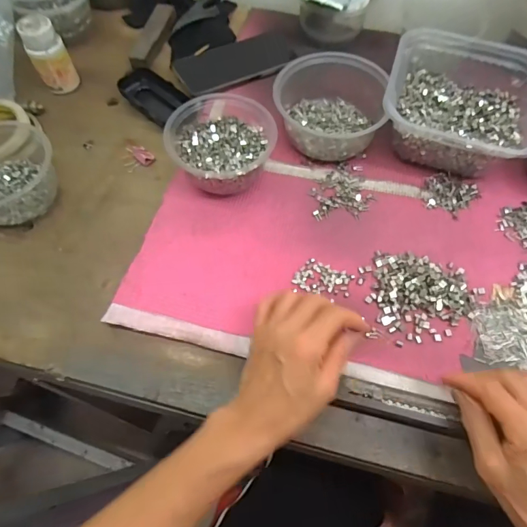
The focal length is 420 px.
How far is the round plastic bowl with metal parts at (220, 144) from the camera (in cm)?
46.9
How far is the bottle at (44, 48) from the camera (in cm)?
53.2
